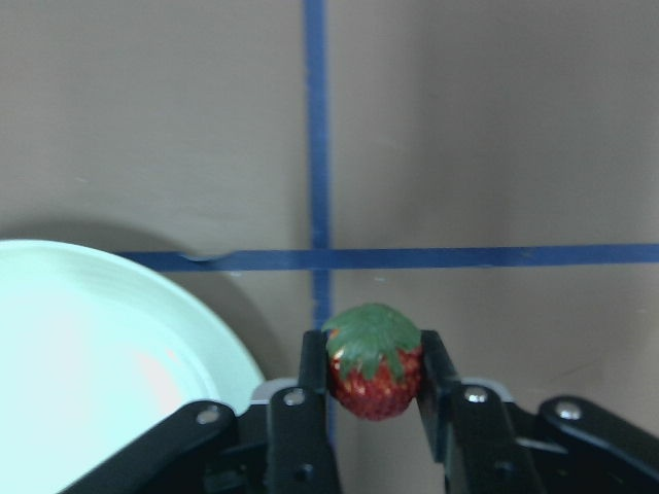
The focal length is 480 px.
In this image, the depth of the spot at pixel column 602, row 28 is roughly 21.3cm.
From where the picture was taken, the spot at pixel column 439, row 474 is about 25.5cm away.
The spot at pixel column 308, row 196 and the spot at pixel column 439, row 474 are 16.3cm apart.
